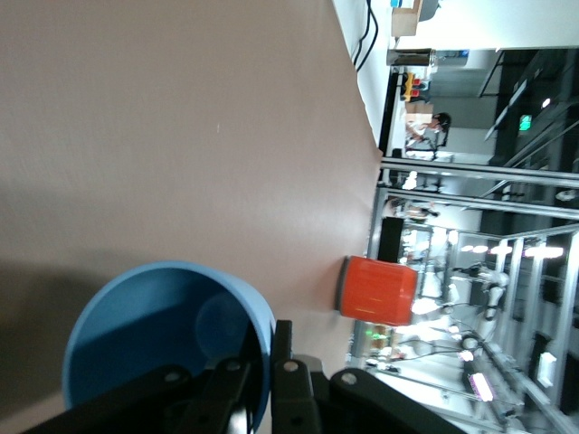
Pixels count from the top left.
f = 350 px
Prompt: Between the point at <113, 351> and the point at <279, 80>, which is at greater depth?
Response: the point at <279, 80>

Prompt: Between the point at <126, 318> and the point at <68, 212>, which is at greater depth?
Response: the point at <68, 212>

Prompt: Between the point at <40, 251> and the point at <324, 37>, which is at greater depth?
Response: the point at <324, 37>

